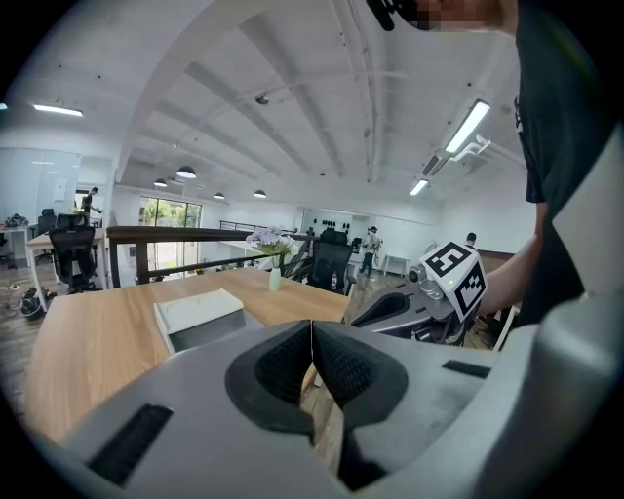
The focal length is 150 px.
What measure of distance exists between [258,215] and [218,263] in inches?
215.09

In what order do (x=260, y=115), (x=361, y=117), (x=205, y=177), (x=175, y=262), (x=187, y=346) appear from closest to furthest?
1. (x=187, y=346)
2. (x=361, y=117)
3. (x=260, y=115)
4. (x=175, y=262)
5. (x=205, y=177)

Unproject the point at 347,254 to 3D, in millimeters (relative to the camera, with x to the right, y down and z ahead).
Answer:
(454, 70, 1807)

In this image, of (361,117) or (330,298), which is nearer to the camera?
(330,298)

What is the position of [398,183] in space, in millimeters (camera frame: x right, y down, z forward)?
(3145, -2377, 4623)

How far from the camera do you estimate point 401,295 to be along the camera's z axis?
19.9cm

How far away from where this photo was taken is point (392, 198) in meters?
4.904

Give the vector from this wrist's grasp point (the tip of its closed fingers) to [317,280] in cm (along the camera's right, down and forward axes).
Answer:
(7.1, 34.8, 177.1)

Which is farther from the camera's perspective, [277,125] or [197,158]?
[197,158]

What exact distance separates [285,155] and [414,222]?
5.062 m

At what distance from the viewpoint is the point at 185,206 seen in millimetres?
4929

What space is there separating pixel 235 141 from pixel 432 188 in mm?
6367

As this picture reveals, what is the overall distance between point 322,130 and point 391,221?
150.03 inches

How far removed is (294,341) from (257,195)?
640.9cm

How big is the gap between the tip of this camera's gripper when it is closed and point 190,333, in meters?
0.408

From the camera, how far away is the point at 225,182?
5878 mm

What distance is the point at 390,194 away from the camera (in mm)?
4934

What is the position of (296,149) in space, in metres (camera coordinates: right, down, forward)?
(-0.441, -3.078, 4.025)

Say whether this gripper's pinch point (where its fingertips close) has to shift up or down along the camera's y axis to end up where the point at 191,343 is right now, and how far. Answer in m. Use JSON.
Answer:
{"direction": "down", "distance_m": 0.198}

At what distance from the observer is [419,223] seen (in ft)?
14.993

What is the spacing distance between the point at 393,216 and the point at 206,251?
716.3 cm

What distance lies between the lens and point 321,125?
2801mm

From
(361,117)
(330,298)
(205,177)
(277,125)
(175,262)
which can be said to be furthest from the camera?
(205,177)

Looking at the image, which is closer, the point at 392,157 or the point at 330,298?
the point at 330,298

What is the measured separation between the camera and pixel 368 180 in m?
4.925

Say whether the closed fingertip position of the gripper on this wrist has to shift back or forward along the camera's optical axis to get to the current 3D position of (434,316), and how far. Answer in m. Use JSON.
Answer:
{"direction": "forward", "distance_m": 0.030}

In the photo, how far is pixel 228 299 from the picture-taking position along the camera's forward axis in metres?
0.452
